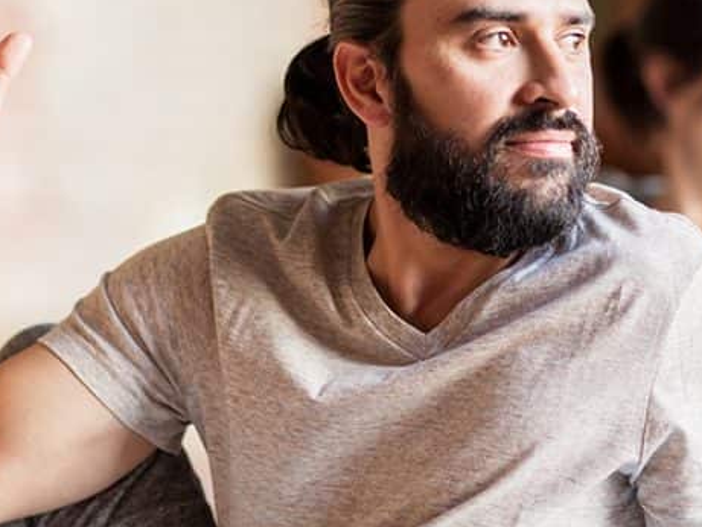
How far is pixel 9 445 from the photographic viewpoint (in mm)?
1844

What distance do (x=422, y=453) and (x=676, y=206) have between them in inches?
42.6

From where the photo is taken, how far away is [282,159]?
764 cm

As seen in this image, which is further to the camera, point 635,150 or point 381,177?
point 635,150

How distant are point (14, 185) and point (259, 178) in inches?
51.3

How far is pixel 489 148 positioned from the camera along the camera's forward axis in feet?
5.70

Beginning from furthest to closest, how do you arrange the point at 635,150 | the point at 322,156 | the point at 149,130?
the point at 149,130
the point at 635,150
the point at 322,156

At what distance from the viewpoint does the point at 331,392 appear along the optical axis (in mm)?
1775

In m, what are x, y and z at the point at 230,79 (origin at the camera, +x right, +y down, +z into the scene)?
(-0.41, -0.63, 7.37)

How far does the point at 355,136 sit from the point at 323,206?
0.29 feet

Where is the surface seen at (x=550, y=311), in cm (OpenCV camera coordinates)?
(16, 4, 171)

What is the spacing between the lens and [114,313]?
1.89 m

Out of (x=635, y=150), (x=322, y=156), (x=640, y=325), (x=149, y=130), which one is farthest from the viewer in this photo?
(x=149, y=130)

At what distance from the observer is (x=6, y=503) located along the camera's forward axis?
1.86 m

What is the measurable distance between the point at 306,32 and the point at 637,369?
6.20 m

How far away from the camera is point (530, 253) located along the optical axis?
1773mm

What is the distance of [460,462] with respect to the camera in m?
1.72

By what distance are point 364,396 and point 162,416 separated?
0.76 ft

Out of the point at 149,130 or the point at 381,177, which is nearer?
the point at 381,177

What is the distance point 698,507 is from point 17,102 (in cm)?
487

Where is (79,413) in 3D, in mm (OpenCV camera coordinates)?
(-234, 129, 1873)

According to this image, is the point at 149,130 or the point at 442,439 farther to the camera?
the point at 149,130

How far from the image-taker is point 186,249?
1924mm
